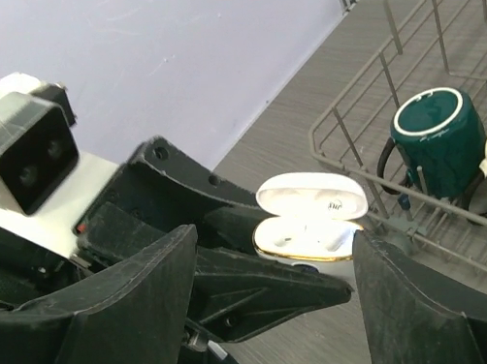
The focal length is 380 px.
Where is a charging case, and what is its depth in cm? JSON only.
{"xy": [315, 206], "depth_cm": 17.6}
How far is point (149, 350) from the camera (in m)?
0.100
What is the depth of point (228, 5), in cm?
68.1
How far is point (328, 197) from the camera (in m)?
0.170
